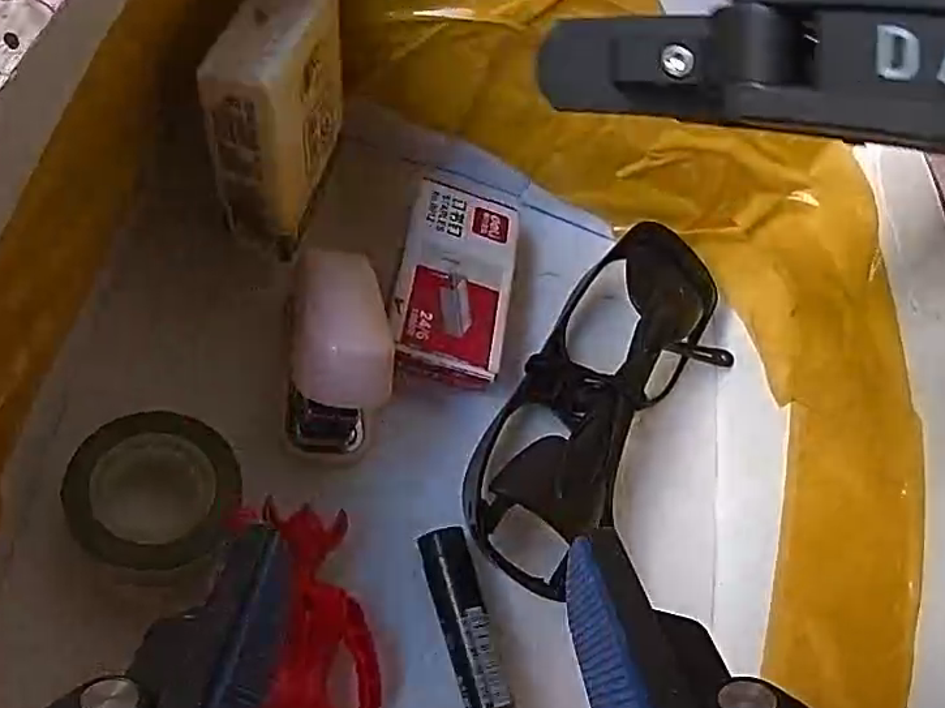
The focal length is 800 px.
Q1. To guide a person at the camera from the grey tape roll to the pale pink stapler, do I say go left or right?
A1. right

Q2. If the robot exchanged the positions of the pale pink stapler and the grey tape roll, would the grey tape roll appear on the right or left of the pale pink stapler?
A2. right

